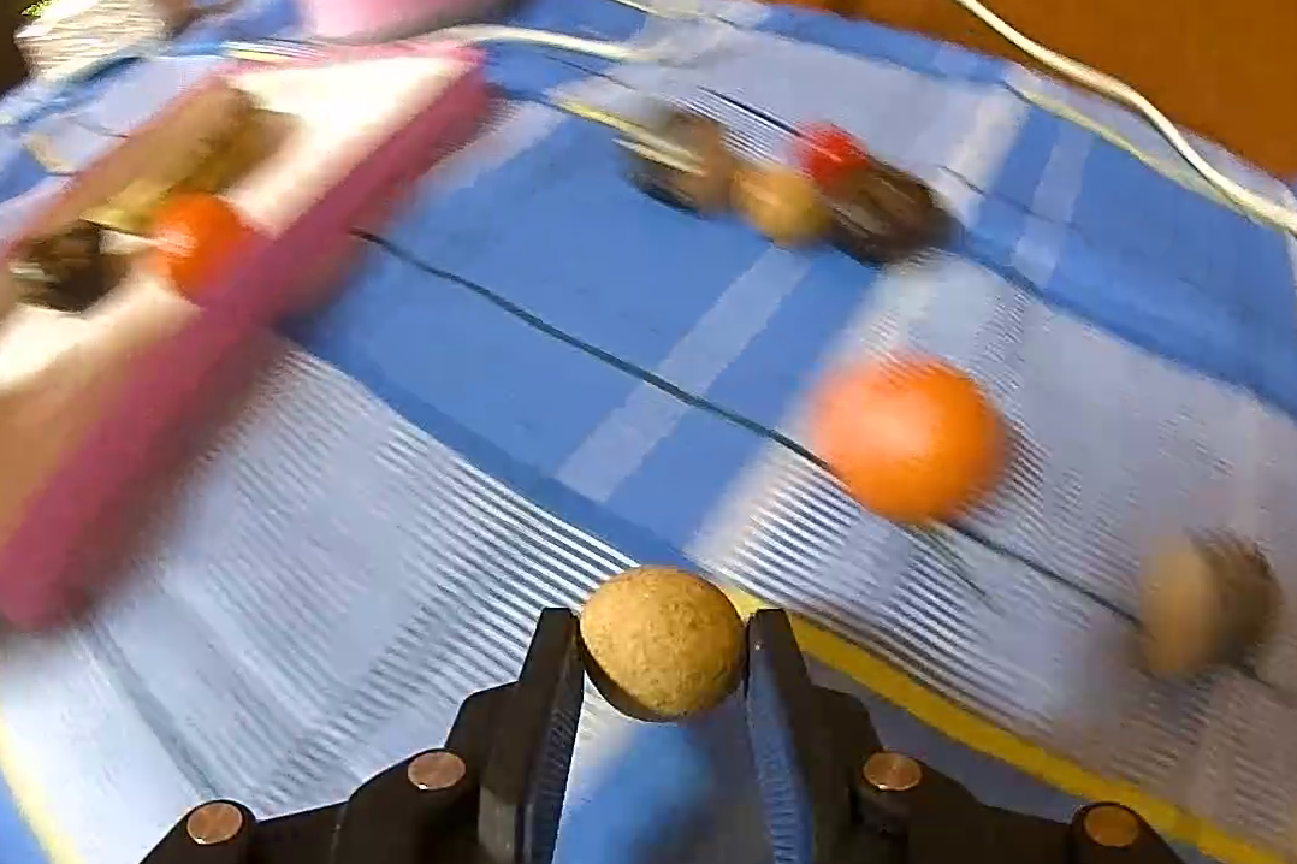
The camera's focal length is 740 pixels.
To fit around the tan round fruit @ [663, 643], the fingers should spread 2.4 cm.
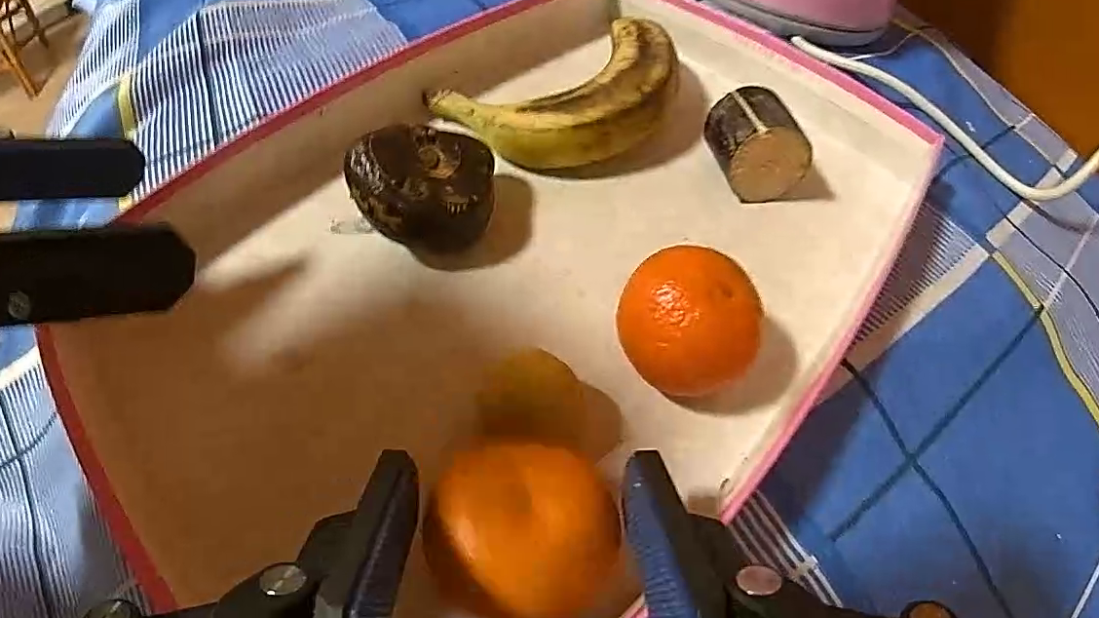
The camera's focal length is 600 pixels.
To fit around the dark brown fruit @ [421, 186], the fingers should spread 4.9 cm.
